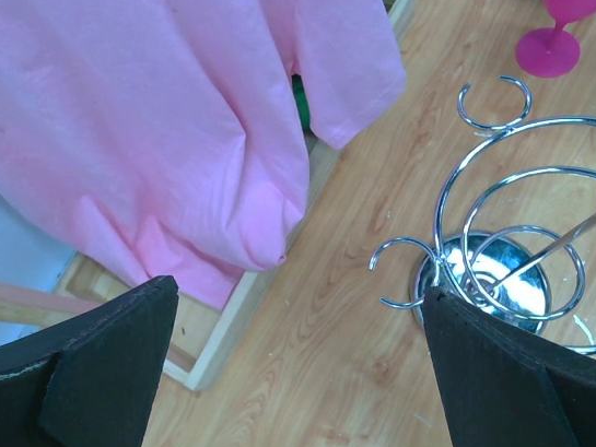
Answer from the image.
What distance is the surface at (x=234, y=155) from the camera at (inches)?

It's about 16.4 in away.

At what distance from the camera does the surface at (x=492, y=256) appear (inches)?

The depth is 18.5 in.

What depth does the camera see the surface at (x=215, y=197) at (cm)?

Roughly 45.9 cm.

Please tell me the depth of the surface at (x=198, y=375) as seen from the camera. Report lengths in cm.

That's 47.1 cm.

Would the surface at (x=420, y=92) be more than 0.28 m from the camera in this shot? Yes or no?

Yes

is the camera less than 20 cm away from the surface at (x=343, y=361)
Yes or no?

No

